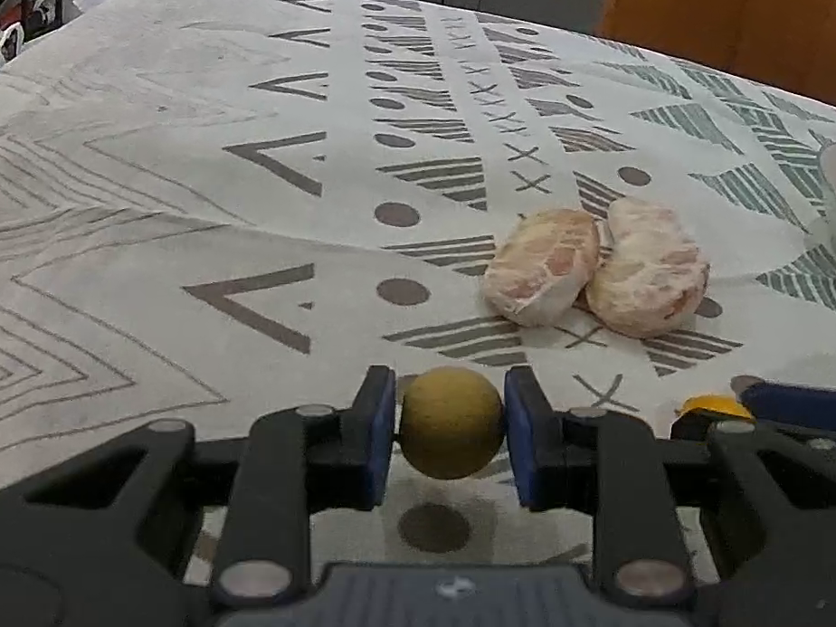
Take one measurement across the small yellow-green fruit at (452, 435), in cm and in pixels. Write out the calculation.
True size ≈ 2.3 cm
Edge pixels: (452, 366), (452, 479)
Apparent size = 479 − 366 = 113 px
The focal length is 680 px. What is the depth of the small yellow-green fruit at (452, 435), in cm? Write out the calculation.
Depth = focal length × true size / apparent size = 680 × 2.3 / 113 = 13.8 cm
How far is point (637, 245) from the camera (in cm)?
27.1
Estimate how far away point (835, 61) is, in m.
0.833
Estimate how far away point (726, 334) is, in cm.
25.3
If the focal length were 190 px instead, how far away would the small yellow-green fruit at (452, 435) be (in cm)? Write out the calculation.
Depth = focal length × true size / apparent size = 190 × 2.3 / 113 = 3.9 cm
